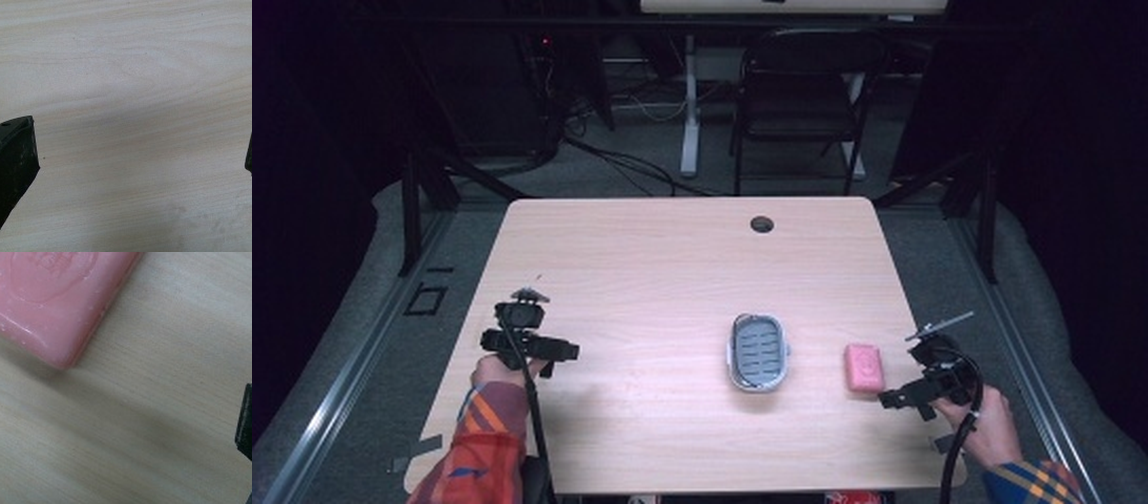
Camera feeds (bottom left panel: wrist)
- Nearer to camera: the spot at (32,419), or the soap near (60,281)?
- Should be the soap near (60,281).
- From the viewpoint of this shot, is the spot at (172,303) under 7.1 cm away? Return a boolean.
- False
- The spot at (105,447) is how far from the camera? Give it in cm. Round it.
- The spot at (105,447) sits about 13 cm away.
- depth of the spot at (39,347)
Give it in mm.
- About 105 mm from the camera.
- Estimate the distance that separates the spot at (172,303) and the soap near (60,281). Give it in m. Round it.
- It's about 0.06 m.
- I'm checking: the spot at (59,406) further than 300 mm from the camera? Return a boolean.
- False
